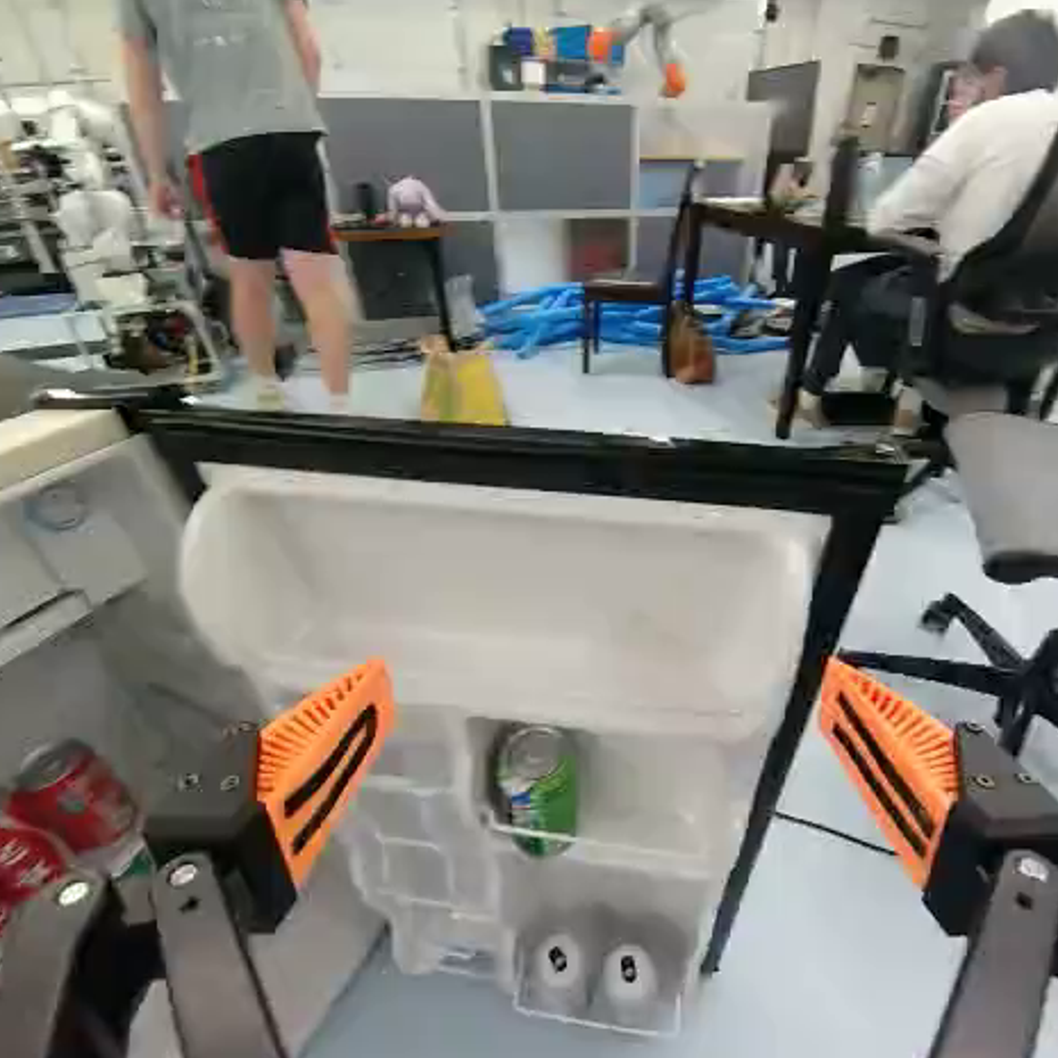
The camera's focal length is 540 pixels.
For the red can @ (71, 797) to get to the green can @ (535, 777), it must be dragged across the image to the right.
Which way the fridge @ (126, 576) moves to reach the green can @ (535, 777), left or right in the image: right.
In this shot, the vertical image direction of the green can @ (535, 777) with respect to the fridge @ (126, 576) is down.
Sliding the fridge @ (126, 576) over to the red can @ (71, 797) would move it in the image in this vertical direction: down.
